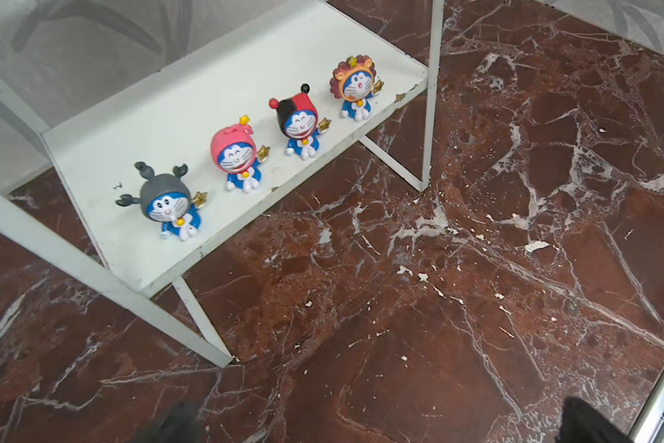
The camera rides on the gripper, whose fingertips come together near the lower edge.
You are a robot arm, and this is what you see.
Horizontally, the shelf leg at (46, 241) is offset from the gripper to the left.
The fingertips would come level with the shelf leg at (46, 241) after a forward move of 9.7 cm.
